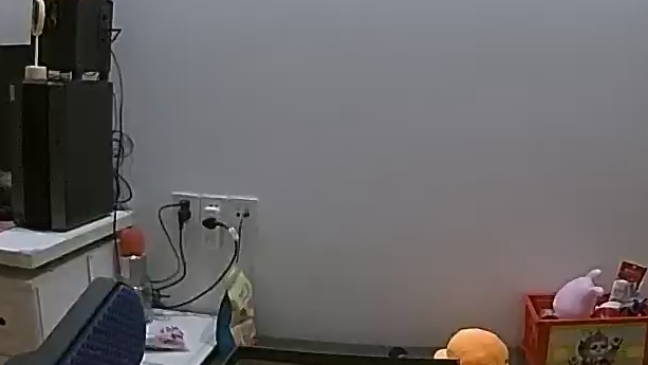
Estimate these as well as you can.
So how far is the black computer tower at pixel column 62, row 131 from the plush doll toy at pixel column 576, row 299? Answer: About 1332 millimetres.
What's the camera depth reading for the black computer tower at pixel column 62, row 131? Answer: Estimated at 1422 millimetres.
